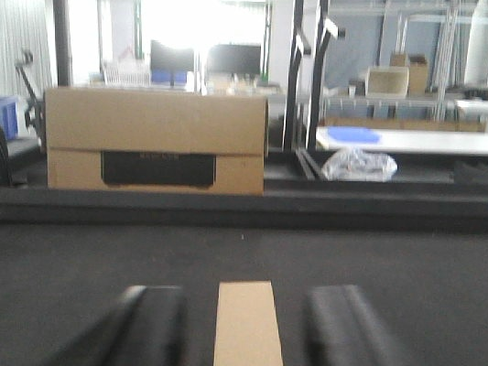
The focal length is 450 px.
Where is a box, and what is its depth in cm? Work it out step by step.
Location: (142, 140)
Edges: (48, 136), (264, 145)
Span in pixels = √((264 - 48)² + (145 - 136)²) = 216 px
Actual span ≈ 45.9 cm
Depth = focal length × actual span / span in pixels = 450 × 45.9 / 216 = 95.6 cm
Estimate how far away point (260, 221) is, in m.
1.01
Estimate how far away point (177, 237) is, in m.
0.94
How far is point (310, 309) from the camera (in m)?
0.09
